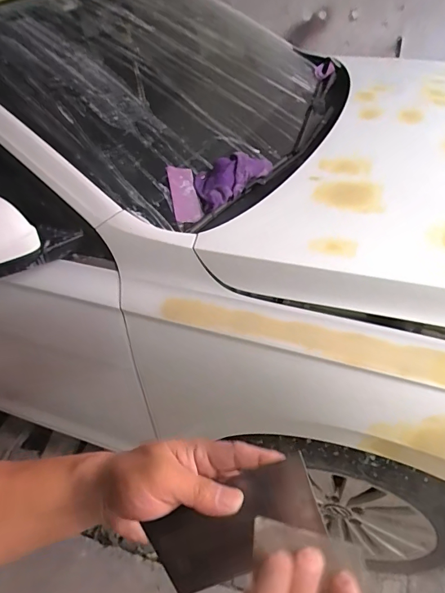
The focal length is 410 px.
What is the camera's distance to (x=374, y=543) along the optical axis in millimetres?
1072

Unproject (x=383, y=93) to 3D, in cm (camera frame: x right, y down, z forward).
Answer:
(51.3, -64.7, 130.2)

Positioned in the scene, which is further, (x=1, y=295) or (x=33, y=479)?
(x=1, y=295)

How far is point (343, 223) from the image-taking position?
776 millimetres

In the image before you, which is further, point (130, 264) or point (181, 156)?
point (181, 156)

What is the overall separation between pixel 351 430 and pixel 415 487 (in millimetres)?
234

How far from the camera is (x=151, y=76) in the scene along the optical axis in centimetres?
108.4

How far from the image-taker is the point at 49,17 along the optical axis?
97.6 cm

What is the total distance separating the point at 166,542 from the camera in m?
0.310

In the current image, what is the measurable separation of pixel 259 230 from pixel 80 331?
428 millimetres

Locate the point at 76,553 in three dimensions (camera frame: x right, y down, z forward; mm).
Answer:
(-459, 809, 1286)

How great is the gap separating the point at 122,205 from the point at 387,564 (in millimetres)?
1137

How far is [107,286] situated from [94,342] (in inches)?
5.15

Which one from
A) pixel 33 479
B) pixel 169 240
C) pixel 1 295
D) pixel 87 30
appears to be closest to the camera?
pixel 33 479

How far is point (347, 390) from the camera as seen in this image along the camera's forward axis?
2.347 feet

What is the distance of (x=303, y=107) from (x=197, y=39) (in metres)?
0.460

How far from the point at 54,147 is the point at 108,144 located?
123 millimetres

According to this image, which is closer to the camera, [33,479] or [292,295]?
[33,479]

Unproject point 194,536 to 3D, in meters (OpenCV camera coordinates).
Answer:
(-0.021, 0.180, 0.307)

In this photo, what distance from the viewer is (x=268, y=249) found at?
0.731m

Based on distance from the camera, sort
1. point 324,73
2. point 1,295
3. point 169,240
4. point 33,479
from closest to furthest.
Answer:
point 33,479 < point 169,240 < point 1,295 < point 324,73

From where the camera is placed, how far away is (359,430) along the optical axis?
2.369ft

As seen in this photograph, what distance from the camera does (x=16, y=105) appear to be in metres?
0.818
